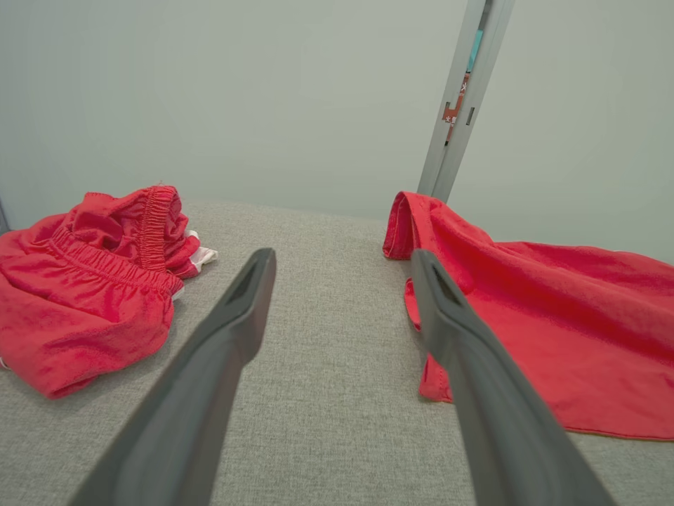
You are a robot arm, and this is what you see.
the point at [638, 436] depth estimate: 22.6 centimeters
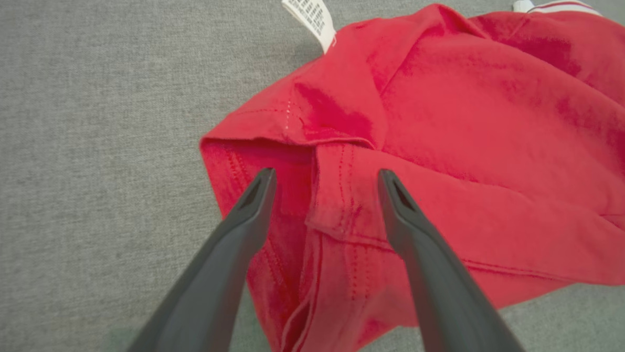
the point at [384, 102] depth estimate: 15.6 centimeters
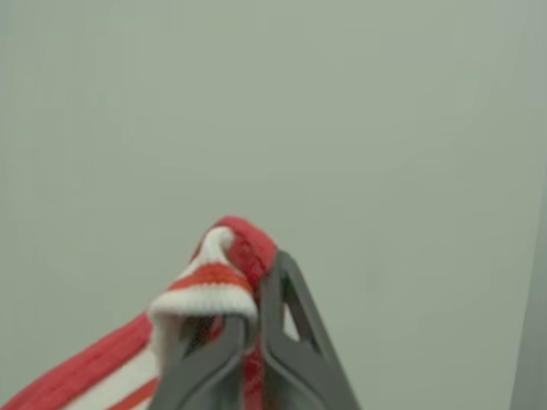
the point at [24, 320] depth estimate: 76.3 centimeters
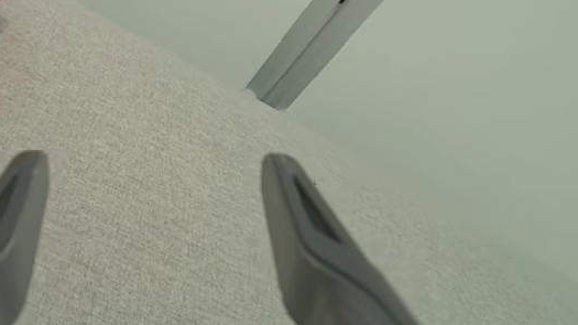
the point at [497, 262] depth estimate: 54.0 centimeters
